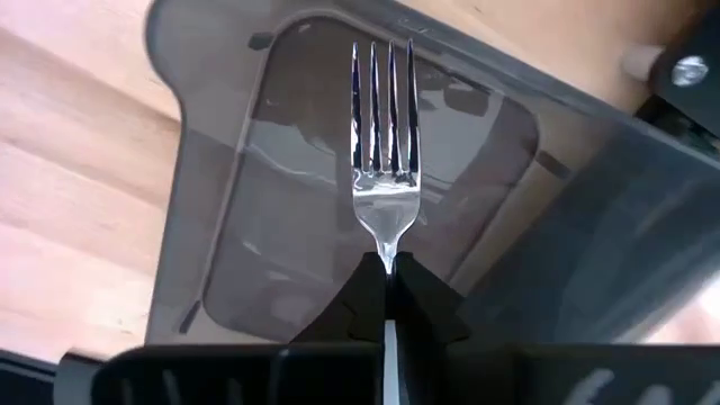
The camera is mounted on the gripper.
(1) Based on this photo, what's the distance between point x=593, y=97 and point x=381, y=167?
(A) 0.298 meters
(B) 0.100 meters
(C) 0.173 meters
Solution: B
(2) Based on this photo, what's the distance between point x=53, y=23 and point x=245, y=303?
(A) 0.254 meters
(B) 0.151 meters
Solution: B
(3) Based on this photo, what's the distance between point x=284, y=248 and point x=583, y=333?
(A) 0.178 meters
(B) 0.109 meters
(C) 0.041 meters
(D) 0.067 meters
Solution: A
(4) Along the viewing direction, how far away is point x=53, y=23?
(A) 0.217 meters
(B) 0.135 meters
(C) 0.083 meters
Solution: B
